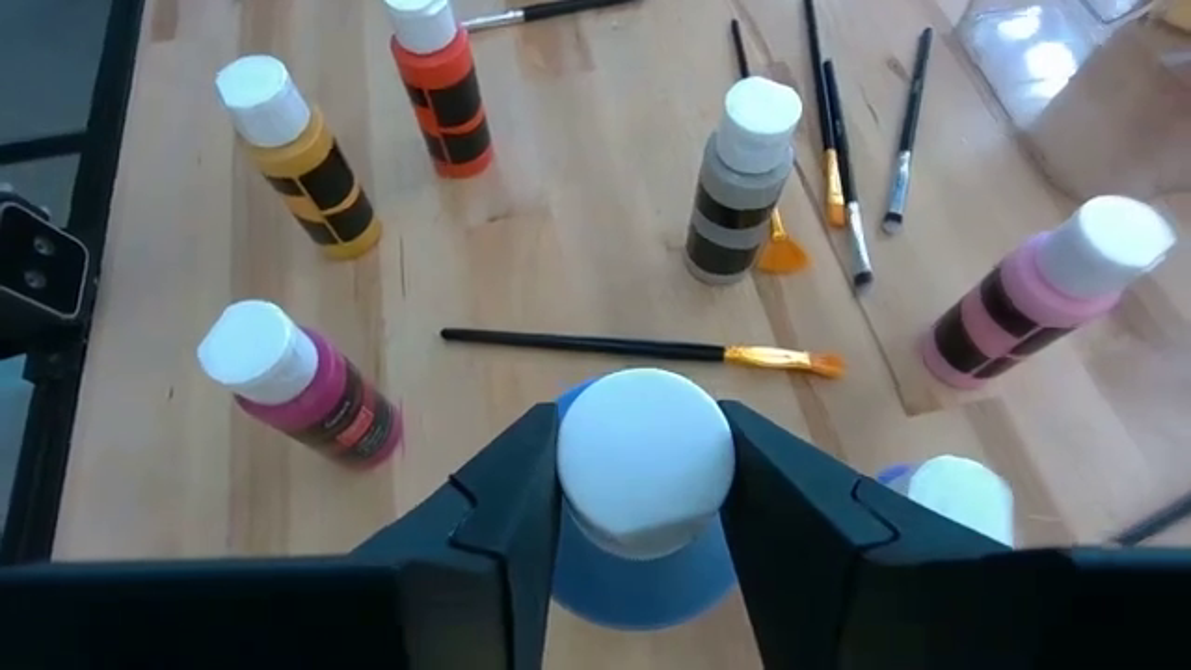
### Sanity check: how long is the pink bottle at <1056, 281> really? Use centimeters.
10.1

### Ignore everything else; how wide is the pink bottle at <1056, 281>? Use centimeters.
3.2

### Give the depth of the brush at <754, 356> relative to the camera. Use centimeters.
26.8

